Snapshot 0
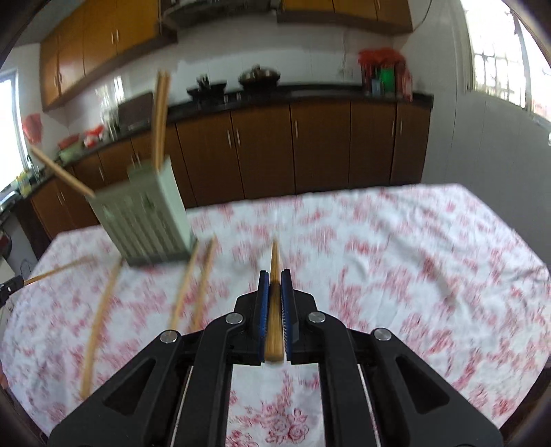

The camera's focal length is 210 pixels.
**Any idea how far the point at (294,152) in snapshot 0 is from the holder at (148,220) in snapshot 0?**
1.26 m

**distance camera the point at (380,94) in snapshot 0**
1.36 m

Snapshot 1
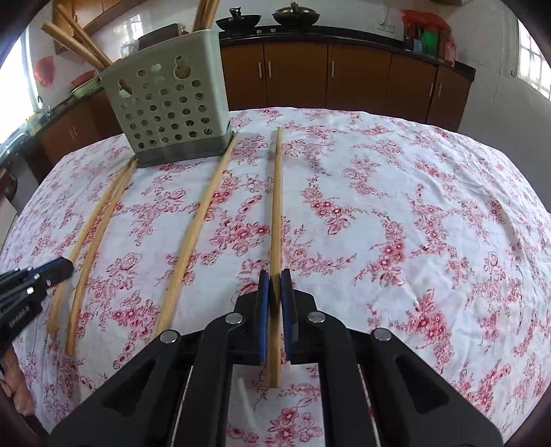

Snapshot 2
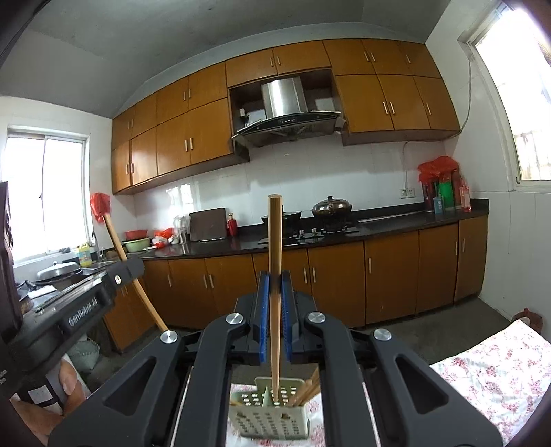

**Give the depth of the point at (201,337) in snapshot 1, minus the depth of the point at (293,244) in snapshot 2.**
-1.31 m

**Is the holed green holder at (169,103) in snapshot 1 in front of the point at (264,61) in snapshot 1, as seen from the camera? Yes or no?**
yes

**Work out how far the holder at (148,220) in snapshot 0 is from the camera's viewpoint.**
0.25 m

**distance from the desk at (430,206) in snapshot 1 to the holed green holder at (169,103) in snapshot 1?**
0.28 m

